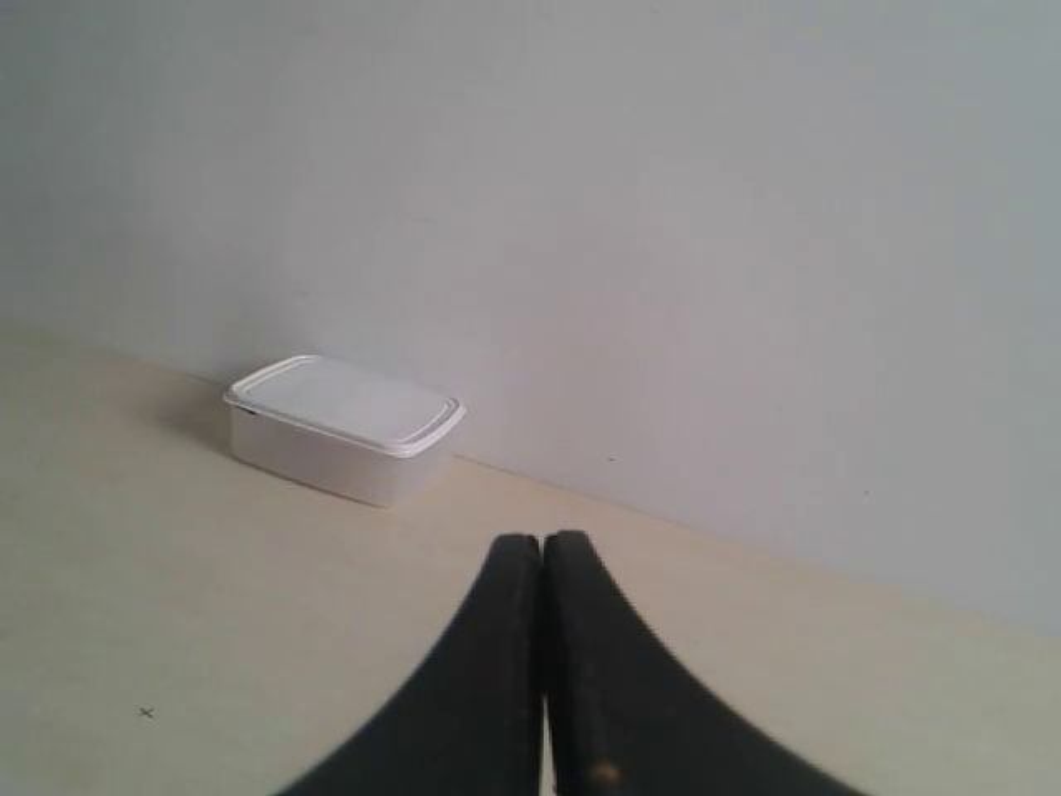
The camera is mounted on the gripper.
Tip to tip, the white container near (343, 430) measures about 20 centimeters.
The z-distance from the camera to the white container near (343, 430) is 68 centimeters.
